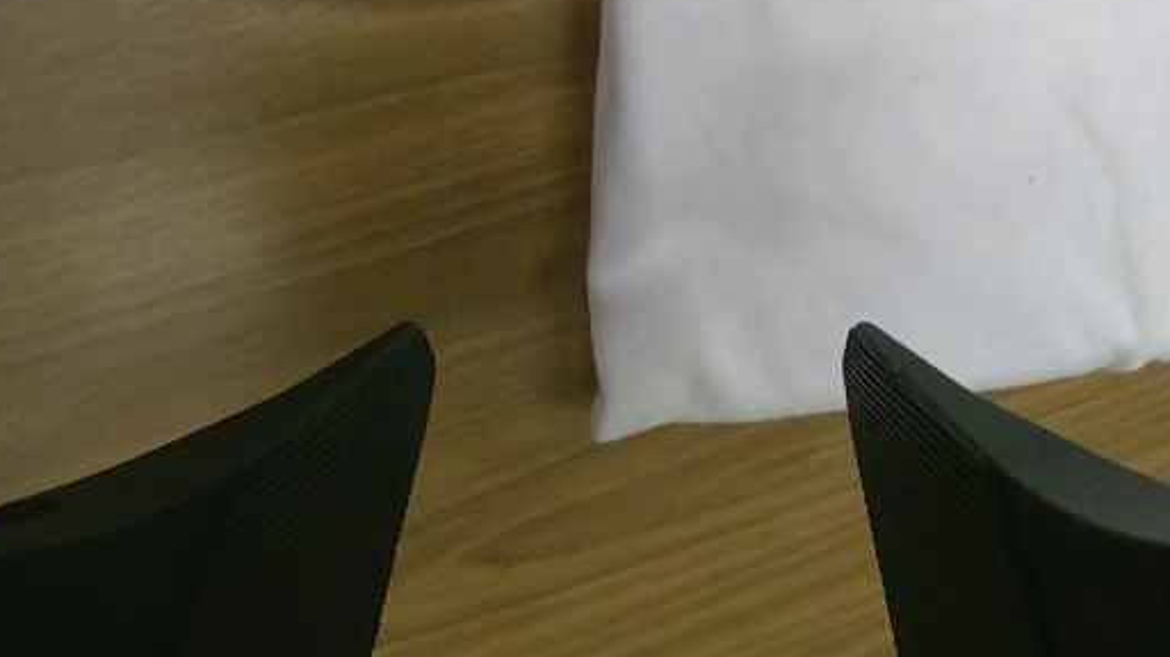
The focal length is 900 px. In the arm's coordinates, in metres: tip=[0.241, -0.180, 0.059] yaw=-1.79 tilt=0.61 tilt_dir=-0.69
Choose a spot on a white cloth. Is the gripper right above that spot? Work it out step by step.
White cloth: at (1000, 28)
Going straight down, the gripper lands at: (589, 276)
Gap right in the image ≈ 0.087 m
Gap up in the image ≈ 0.046 m
Image right, in the arm's axes = (cos(yaw), sin(yaw)) = (cos(-1.79), sin(-1.79)) = (-0.217, -0.976)
Image up, in the arm's axes = (-sin(yaw), cos(yaw)) = (0.976, -0.217)
Move = gap right · image right + gap up · image up = 0.087 · (-0.217, -0.976) + 0.046 · (0.976, -0.217) = (0.026, -0.095) m
New position = tip + move = (0.241, -0.180) + (0.026, -0.095) = (0.267, -0.275) m
Distance to move = √(0.026² + (-0.095)²) = 0.098 m
Lined up (within 0.02 m)? 0.098 ≥ 0.02, so no
